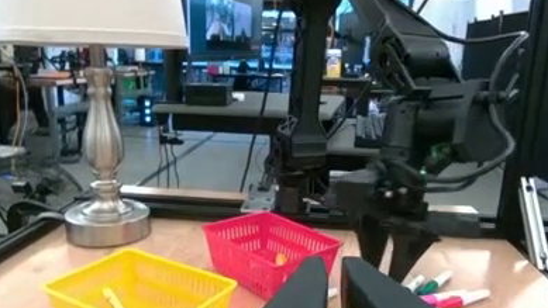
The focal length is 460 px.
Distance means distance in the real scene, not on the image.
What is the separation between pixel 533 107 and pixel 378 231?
0.389 metres

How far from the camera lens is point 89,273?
46.9 cm

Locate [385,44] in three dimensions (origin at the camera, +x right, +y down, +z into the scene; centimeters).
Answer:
(11.8, -11.5, 49.1)

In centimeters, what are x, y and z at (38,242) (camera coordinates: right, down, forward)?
(-34.8, 13.2, 67.1)

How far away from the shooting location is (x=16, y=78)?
3.980 metres

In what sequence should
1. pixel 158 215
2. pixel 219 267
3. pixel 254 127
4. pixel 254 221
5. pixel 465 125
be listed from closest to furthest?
1. pixel 465 125
2. pixel 219 267
3. pixel 254 221
4. pixel 158 215
5. pixel 254 127

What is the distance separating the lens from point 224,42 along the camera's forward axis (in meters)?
1.379

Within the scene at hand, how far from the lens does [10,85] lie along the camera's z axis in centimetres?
412.0

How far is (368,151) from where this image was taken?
1127mm

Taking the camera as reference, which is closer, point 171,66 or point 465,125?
point 465,125

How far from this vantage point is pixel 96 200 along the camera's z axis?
0.708 meters

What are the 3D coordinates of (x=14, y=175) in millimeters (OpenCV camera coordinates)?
(-1706, 143, 3025)

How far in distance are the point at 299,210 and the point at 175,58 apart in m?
0.649

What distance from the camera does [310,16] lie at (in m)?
0.673

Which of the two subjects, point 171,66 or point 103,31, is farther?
point 171,66

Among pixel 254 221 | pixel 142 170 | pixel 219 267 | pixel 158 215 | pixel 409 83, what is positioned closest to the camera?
pixel 409 83

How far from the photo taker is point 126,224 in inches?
26.82

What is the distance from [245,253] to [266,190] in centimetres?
34.1

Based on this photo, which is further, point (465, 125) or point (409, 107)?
point (409, 107)

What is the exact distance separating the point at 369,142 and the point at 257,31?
75.3cm

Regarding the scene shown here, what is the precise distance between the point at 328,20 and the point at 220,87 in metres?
0.587

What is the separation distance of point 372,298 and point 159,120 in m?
1.225

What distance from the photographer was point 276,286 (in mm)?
508
